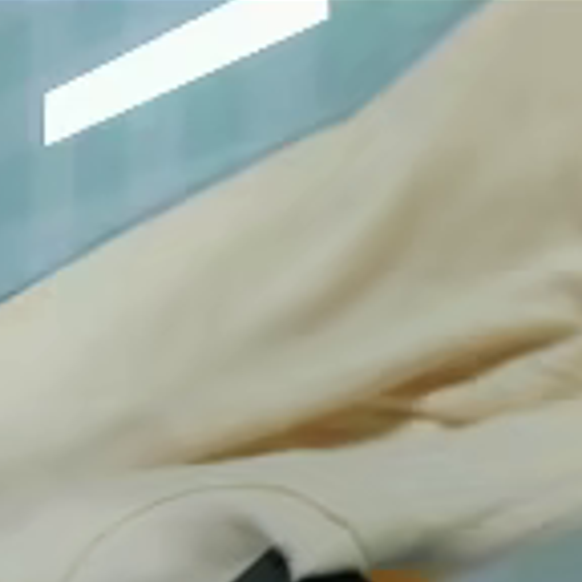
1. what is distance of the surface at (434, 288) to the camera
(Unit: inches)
13.2 in.
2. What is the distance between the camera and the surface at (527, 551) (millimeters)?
Roughly 304 mm.
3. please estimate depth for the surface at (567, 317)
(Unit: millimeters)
304 mm, roughly.
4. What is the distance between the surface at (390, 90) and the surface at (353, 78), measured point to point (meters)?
I'd say 0.025 m.
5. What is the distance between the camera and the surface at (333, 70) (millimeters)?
About 388 mm.
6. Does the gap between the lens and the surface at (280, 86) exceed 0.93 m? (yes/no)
no
